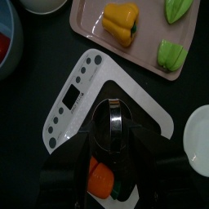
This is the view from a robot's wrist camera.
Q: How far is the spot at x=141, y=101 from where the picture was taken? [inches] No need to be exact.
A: 10 in
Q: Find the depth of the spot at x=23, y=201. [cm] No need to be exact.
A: 28 cm
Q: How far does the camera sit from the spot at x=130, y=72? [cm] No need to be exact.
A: 28 cm
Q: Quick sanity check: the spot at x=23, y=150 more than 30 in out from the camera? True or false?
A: False
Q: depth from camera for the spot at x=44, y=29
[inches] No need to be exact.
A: 11 in
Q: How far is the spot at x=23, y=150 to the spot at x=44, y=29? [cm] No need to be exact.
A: 20 cm
